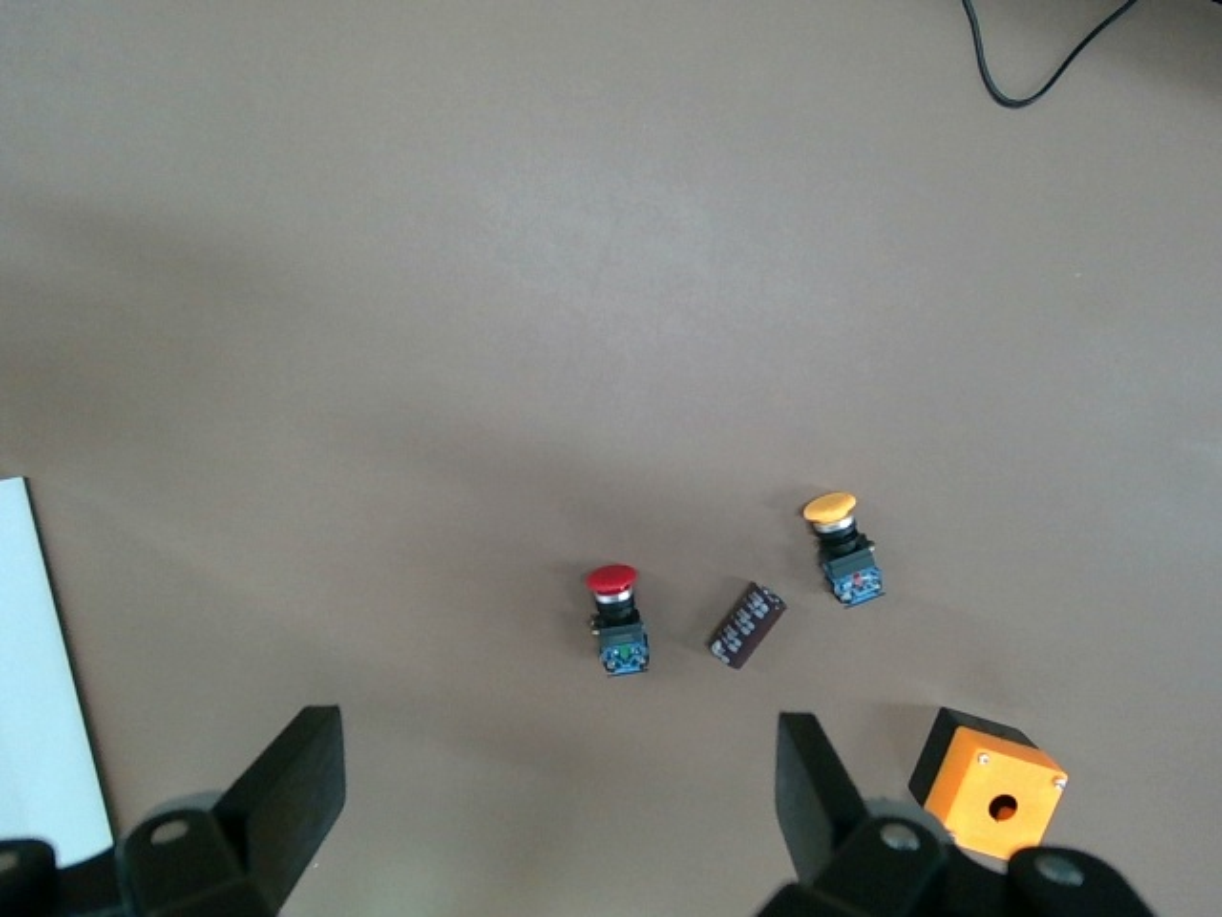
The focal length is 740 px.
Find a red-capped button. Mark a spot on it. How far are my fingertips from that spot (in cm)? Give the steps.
Where the fingertips would meet: at (567, 730), depth ≈ 16.4 cm
Red-capped button: at (608, 581), depth ≈ 54.5 cm
Ahead = object depth − fingertip depth = 54.5 − 16.4 = 38.1 cm
Right of the fingertips ≈ 0.5 cm
Down from the fingertips ≈ 2.9 cm
Distance = √(ahead² + right² + down²) = √(38.1² + 0.5² + 2.9²) = 38.2 cm
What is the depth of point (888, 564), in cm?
56.7
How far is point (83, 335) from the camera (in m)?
0.550
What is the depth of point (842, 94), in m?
0.515
